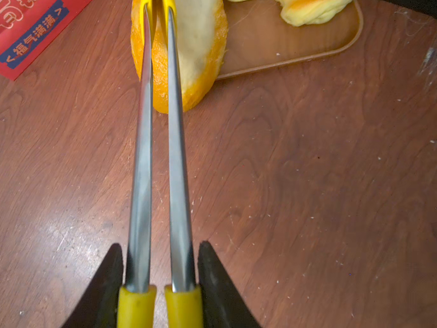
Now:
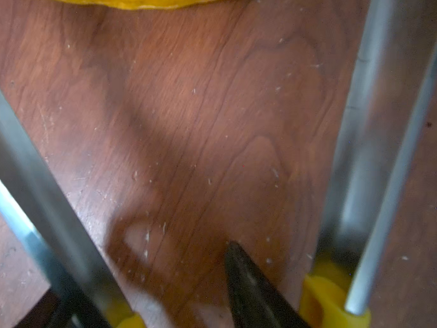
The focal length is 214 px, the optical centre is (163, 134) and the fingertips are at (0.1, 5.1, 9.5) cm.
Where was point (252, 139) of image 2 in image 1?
[242, 160]
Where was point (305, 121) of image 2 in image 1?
[265, 153]
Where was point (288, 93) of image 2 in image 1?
[257, 141]
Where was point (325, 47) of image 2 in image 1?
[272, 122]
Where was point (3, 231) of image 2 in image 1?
[122, 198]
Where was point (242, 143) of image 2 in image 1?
[237, 161]
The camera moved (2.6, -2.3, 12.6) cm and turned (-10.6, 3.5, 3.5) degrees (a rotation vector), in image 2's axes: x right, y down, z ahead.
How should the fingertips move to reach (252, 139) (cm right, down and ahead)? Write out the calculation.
Same point in image 1: (242, 160)
Lens distortion: small
Corrected for the turn = (242, 160) rotated by (10.6, -3.5, -3.5) degrees = (227, 116)
Shift in x = 227 − 252 = -25 px
Pixels from centre = 227 − 163 = 64 px
Depth = (focal length × move right − pixels from centre × move ahead) ÷ shift = (214 × 2.6 − 64 × 12.6) ÷ (-25) = (556.4 − 806.4) ÷ (-25) = -250 ÷ (-25) = 10.0 cm
Right of the camera = (x − centre x) × depth ÷ focal length = (252 − 163) × 10.0 ÷ 214 = 4.2 cm
Down from the camera = (y − centre y) × depth ÷ focal length = (139 − 134) × 10.0 ÷ 214 = 0.2 cm
From the fingertips = (right, down, depth) − fingertips = (4.2, 0.2, 10.0) − (0.1, 5.1, 9.5) = (4.1, -4.9, 0.5) cm
Between the fingers? no
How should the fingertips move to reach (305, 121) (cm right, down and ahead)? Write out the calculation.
Same point in image 1: (265, 153)
Lens distortion: small
Corrected for the turn = (265, 153) rotated by (10.6, -3.5, -3.5) degrees = (249, 108)
Shift in x = 249 − 305 = -56 px
Pixels from centre = 249 − 163 = 86 px
Depth = (focal length × move right − pixels from centre × move ahead) ÷ shift = (214 × 2.6 − 86 × 12.6) ÷ (-56) = (556.4 − 1083.6) ÷ (-56) = -527.2 ÷ (-56) = 9.4 cm
Right of the camera = (x − centre x) × depth ÷ focal length = (305 − 163) × 9.4 ÷ 214 = 6.2 cm
Down from the camera = (y − centre y) × depth ÷ focal length = (121 − 134) × 9.4 ÷ 214 = -0.6 cm
From the fingertips = (right, down, depth) − fingertips = (6.2, -0.6, 9.4) − (0.1, 5.1, 9.5) = (6.1, -5.7, -0.1) cm
Between the fingers? no
